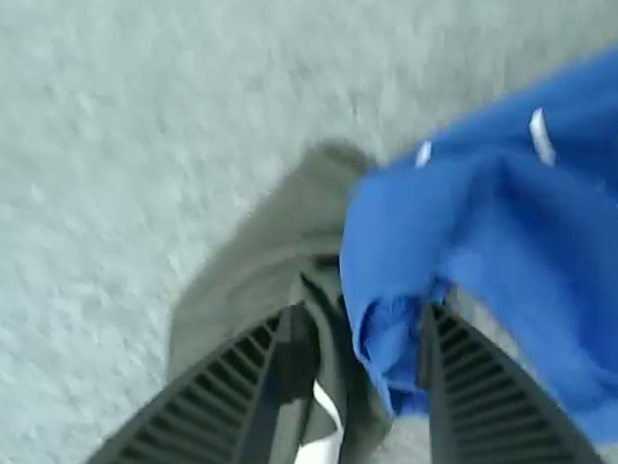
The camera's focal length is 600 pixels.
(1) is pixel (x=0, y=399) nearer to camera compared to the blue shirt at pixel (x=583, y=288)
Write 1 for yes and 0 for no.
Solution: 0
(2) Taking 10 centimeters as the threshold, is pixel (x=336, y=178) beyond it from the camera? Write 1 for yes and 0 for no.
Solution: 1
